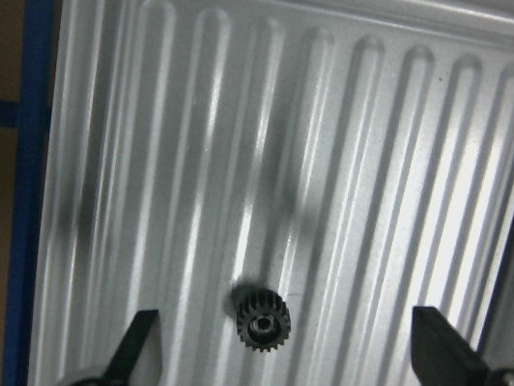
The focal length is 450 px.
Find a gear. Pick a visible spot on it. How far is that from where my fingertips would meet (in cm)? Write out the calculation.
Where the fingertips would meet: pixel (284, 324), depth ≈ 16.0 cm
Gear: pixel (264, 321), depth ≈ 17.9 cm
Forward = object depth − fingertip depth = 17.9 − 16.0 = 1.9 cm
Right of the fingertips ≈ -0.7 cm
Down from the fingertips ≈ 0.6 cm
Total distance = √(forward² + right² + down²) = √(1.9² + (-0.7)² + 0.6²) = 2.1 cm
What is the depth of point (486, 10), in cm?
17.1
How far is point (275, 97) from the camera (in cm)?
17.1
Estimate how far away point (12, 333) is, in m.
0.181
